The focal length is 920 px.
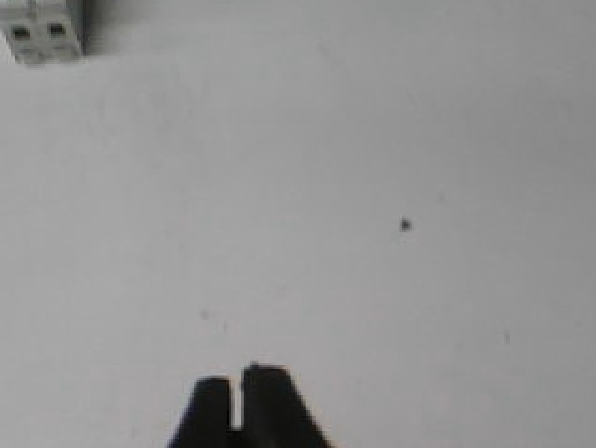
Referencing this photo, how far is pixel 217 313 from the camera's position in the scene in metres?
0.393

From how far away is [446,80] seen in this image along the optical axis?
459mm

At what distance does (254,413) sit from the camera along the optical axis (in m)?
0.101

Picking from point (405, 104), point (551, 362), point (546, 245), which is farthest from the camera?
point (405, 104)

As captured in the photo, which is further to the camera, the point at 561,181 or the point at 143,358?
the point at 561,181

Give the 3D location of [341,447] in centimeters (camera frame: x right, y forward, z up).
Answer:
(1.6, 36.2, -8.6)

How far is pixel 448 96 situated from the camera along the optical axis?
45.3 cm

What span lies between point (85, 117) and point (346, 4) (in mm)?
149

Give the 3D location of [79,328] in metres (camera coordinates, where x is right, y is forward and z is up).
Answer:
(-0.093, 0.390, -0.044)

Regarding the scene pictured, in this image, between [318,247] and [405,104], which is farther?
[405,104]

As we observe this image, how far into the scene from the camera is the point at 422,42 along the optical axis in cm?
47.1

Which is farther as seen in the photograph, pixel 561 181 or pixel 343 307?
pixel 561 181

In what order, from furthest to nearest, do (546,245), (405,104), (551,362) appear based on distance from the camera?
(405,104) > (546,245) > (551,362)

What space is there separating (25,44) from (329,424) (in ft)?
0.794

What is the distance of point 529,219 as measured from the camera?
416 millimetres

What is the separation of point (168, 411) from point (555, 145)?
0.214 meters

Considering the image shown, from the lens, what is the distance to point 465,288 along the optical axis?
39.8cm

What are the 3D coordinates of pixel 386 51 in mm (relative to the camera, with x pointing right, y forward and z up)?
(44, 469, 87)

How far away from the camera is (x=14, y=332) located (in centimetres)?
38.9

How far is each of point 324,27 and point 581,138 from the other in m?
0.138

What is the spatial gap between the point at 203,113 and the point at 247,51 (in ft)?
0.147

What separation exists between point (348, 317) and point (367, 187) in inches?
2.60

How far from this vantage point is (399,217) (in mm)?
417
